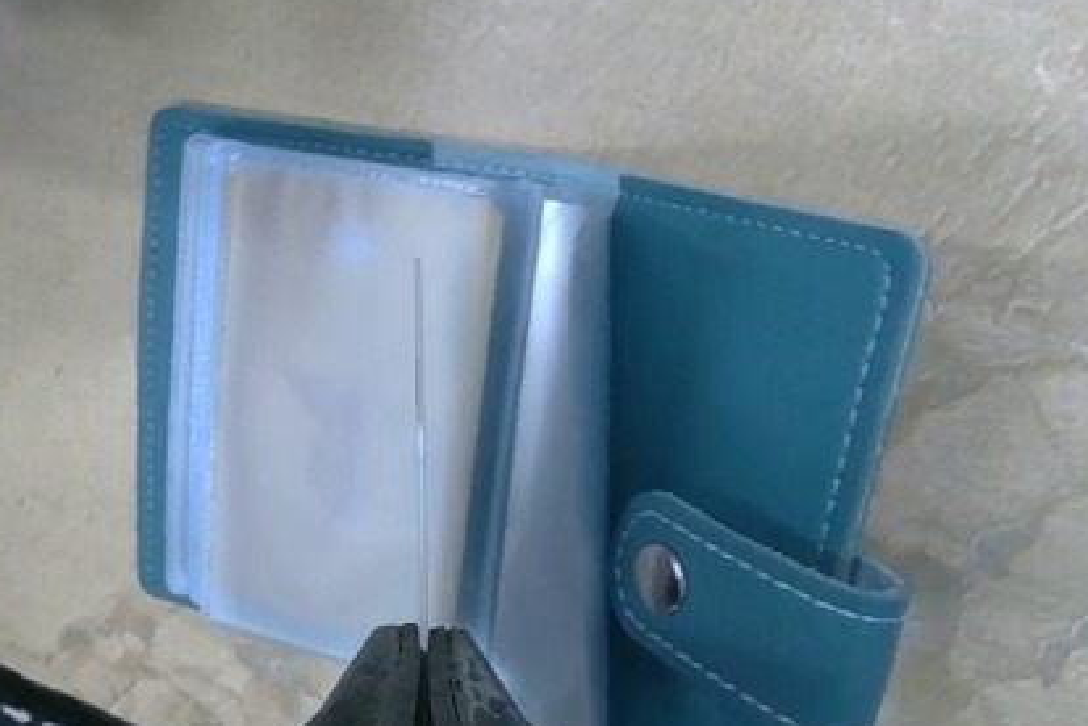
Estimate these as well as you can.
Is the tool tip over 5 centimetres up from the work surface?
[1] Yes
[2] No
[1] Yes
